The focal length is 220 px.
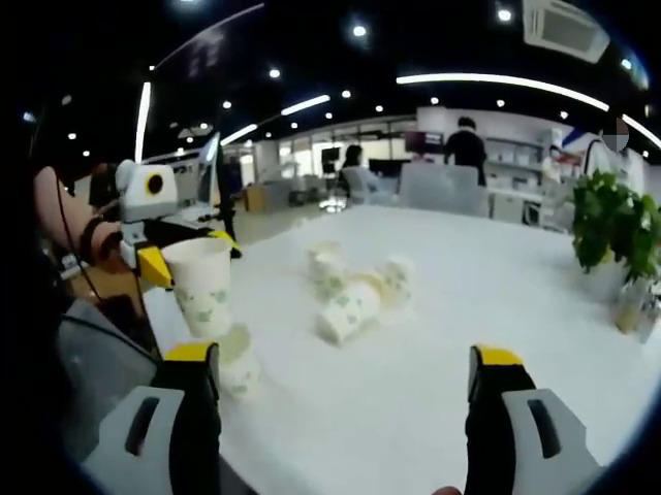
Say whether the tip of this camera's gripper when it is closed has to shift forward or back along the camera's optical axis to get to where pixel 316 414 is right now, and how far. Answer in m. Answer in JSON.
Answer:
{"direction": "forward", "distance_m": 0.059}

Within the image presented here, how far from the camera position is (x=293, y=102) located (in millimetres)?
4032

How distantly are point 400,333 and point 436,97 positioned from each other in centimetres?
520.0

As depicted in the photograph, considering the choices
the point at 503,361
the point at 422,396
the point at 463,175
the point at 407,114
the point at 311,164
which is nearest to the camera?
the point at 503,361

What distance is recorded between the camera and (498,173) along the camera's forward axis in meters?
3.54

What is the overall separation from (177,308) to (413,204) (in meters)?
1.15

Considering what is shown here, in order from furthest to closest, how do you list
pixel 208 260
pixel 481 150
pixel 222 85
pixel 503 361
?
1. pixel 222 85
2. pixel 481 150
3. pixel 208 260
4. pixel 503 361

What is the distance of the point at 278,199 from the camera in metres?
5.14

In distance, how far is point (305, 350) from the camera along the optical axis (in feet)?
0.93

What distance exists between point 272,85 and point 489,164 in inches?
182.83

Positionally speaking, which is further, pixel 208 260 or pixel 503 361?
pixel 208 260

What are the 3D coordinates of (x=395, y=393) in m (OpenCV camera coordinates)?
(0.061, 0.163, 0.206)

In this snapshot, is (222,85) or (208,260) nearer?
(208,260)

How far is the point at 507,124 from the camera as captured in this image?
3.11 metres

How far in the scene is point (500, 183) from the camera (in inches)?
140.57

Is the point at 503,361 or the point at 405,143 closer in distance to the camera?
the point at 503,361

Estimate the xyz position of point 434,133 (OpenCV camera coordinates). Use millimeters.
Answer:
(1290, -1635, 2544)

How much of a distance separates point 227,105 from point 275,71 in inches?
72.35

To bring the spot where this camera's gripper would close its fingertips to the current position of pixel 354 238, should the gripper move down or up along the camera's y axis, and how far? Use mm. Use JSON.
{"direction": "up", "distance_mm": 95}

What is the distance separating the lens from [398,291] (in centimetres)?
34.8

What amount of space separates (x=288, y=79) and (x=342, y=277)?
424.9cm

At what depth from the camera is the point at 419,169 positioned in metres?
1.10

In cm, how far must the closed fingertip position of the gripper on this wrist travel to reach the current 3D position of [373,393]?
13.7

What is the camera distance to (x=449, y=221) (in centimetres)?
88.0

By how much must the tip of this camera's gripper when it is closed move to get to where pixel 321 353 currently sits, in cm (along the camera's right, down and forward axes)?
(-3.8, 8.5, 14.9)

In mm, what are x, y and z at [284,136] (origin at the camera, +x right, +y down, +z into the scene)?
(-1596, -3199, 5402)

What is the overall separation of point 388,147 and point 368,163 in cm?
83.6
